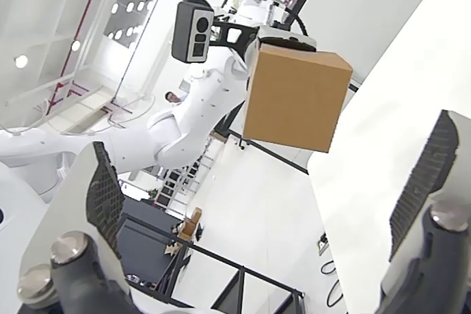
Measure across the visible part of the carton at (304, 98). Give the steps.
Real size ≈ 8.7 cm
Opposite edges: (248, 88), (343, 105)
Size in the image = √((343 − 248)² + (105 − 88)²) = 97 px
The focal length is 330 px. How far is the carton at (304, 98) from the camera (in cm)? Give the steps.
Depth = focal length × real size / size in the image = 330 × 8.7 / 97 = 29.6 cm
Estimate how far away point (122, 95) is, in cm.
562.4
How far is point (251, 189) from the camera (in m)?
3.593
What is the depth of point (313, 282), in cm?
171.0
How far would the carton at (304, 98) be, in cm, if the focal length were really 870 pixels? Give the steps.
Depth = focal length × real size / size in the image = 870 × 8.7 / 97 = 78.0 cm
